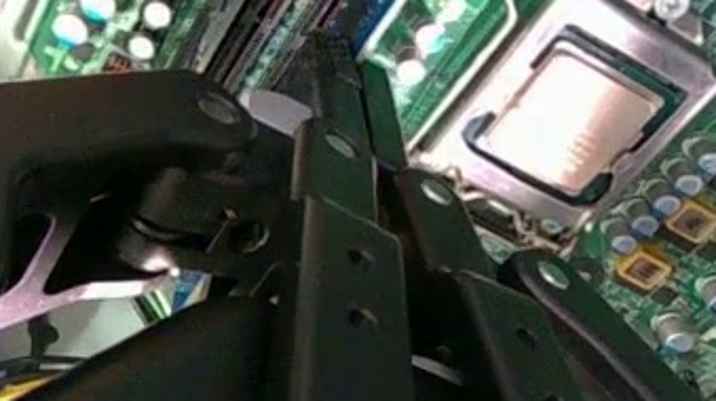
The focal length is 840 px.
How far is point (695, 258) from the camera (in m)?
0.220
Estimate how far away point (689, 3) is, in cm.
18.1
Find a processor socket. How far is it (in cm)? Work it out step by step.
Pixel: (560, 117)
Edges: (483, 194), (653, 19)
Apparent size = √((653 − 483)² + (194 − 19)²) = 244 px
True size ≈ 5.7 cm
Distance = focal length × true size / apparent size = 840 × 5.7 / 244 = 19.6 cm
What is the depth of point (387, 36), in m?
0.191
